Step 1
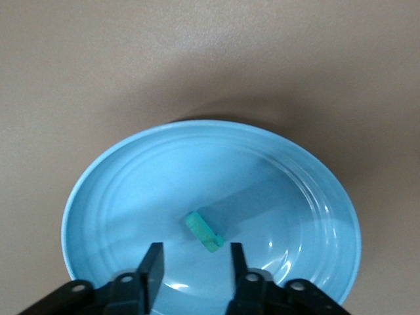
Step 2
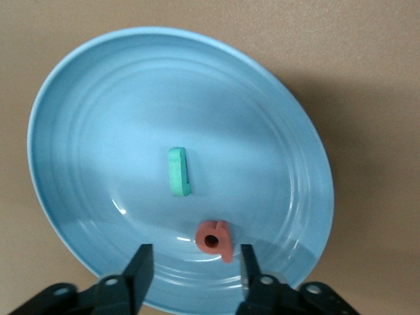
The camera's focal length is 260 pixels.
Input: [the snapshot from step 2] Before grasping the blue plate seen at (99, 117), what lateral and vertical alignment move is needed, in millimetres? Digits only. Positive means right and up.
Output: [-65, 90]
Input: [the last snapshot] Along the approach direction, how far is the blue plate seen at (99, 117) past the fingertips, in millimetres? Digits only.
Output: 14
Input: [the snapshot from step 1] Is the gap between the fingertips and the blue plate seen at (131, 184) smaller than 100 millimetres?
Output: Yes.
